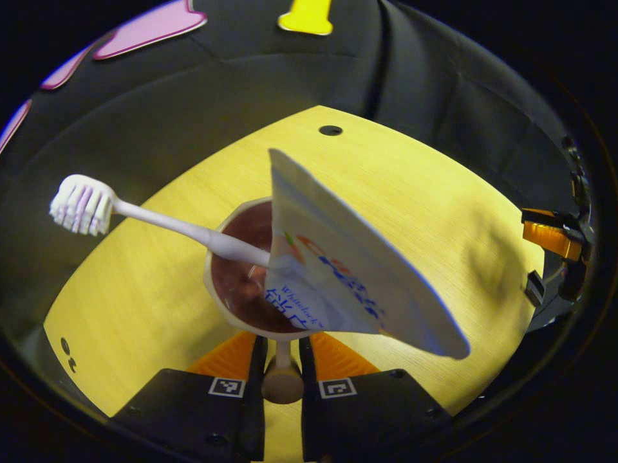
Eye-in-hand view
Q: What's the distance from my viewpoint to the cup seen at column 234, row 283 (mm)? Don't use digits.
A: Ninety-four millimetres
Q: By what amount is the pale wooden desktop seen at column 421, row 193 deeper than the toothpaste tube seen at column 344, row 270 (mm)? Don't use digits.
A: Two hundred forty-eight millimetres
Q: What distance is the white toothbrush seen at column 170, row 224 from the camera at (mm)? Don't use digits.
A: Seventy-one millimetres
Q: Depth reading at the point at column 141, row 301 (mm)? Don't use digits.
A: One hundred ninety-four millimetres
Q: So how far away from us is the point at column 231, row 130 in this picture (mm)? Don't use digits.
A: Three hundred nineteen millimetres
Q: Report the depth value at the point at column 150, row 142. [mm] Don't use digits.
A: Two hundred six millimetres
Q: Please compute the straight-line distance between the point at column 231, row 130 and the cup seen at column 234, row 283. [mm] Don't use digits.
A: Three hundred forty-seven millimetres
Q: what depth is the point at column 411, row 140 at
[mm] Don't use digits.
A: Three hundred seventy-five millimetres
